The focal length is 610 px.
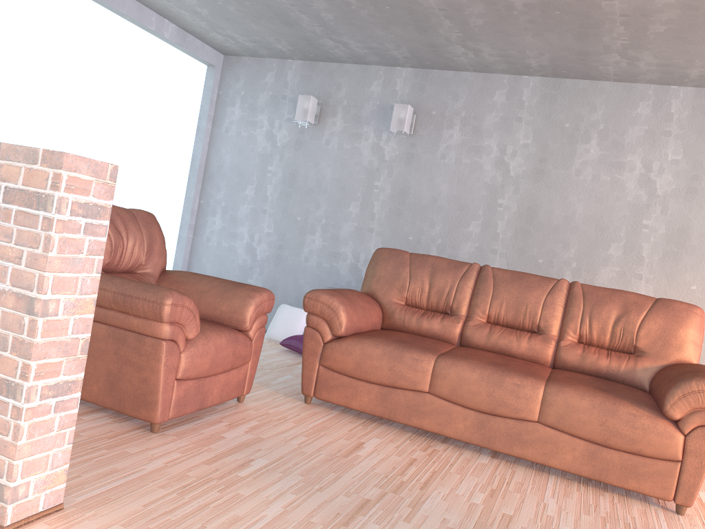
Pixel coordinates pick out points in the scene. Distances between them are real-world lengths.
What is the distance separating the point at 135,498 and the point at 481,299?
2.42 meters

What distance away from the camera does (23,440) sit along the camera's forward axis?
66.2 inches

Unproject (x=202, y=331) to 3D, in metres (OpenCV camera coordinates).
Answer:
(-0.70, 0.31, 2.84)

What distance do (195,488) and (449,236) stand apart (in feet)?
10.7

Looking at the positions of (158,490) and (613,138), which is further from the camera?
(613,138)

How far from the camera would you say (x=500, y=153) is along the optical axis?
4822 mm

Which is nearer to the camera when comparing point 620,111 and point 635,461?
point 635,461

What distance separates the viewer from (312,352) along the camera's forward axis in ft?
11.3

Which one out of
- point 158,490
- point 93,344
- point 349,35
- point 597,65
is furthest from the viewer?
point 349,35

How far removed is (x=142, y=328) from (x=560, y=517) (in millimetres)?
1889

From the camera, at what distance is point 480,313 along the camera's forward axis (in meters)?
3.79

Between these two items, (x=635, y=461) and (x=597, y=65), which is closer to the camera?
(x=635, y=461)

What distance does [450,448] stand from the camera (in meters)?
3.15

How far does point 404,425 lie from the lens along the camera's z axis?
3.41 m

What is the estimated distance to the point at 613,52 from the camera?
3.98 metres

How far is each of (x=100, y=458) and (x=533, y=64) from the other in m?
3.84

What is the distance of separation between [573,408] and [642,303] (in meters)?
1.01

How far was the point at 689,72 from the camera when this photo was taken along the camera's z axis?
13.4ft

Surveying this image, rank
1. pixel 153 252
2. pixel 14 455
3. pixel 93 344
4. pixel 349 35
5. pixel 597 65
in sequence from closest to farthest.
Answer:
pixel 14 455 < pixel 93 344 < pixel 153 252 < pixel 597 65 < pixel 349 35

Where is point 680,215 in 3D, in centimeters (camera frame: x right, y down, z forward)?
(234, -35, 435)

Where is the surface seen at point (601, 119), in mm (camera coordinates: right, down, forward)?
(1858, -1082, 4557)

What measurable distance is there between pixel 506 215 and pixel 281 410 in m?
2.49

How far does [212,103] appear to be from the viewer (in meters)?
5.76
